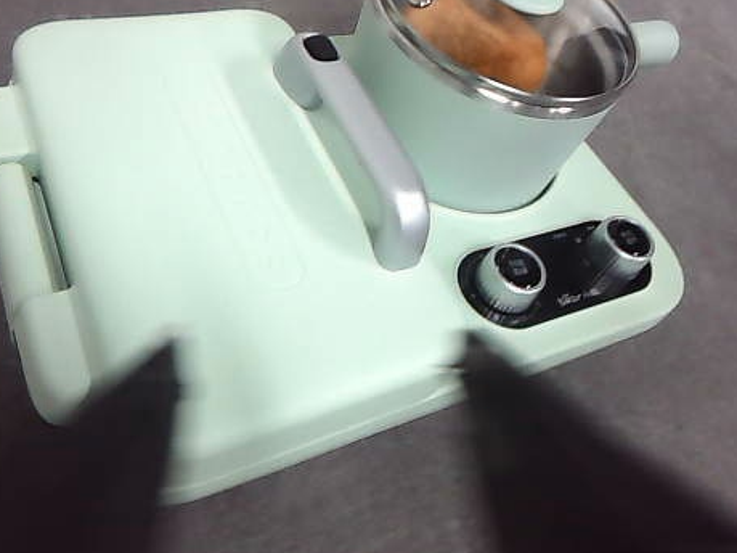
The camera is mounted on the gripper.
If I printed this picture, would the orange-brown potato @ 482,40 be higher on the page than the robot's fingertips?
yes

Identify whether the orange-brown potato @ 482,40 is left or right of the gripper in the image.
right

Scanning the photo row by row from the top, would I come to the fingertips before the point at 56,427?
yes

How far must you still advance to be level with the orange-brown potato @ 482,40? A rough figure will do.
0.31m

